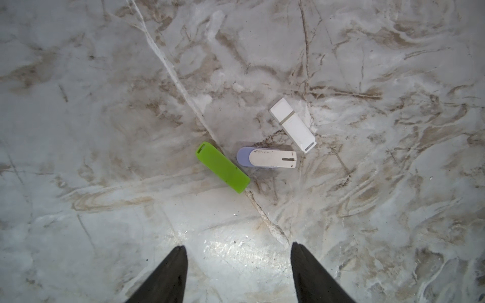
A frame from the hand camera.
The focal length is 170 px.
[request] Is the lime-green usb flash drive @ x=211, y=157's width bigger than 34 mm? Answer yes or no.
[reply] No
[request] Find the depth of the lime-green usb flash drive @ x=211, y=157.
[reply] The camera is 16.0 cm from the lime-green usb flash drive @ x=211, y=157.
